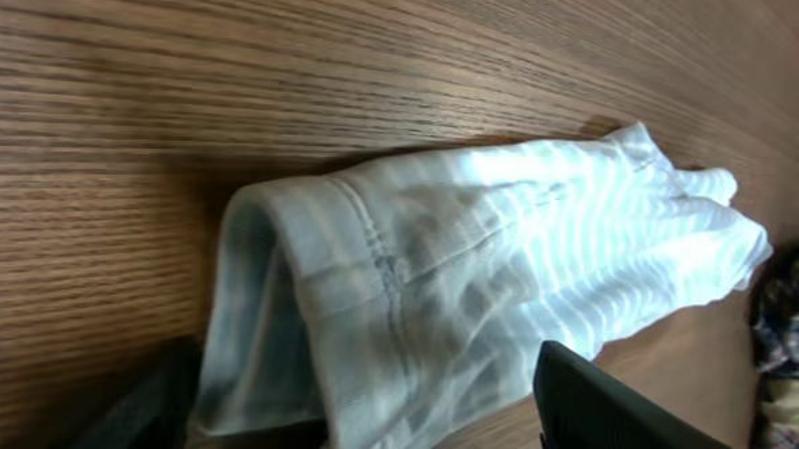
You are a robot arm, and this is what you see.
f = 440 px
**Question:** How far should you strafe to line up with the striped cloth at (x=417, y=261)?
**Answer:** Right 13 millimetres

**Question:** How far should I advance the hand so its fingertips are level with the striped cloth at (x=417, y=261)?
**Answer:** 21 millimetres

